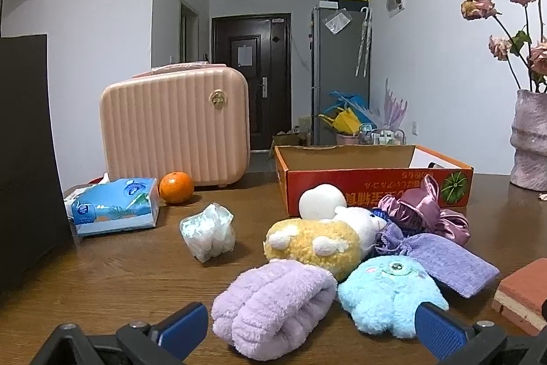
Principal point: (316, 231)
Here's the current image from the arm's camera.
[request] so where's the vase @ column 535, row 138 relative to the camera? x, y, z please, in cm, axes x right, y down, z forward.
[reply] (51.4, -19.9, 60.4)
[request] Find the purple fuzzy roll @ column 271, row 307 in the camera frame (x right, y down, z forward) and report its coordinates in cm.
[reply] (-2.9, 5.7, 22.0)
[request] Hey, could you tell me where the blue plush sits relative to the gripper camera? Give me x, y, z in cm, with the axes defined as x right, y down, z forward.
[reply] (5.7, 5.6, 25.4)
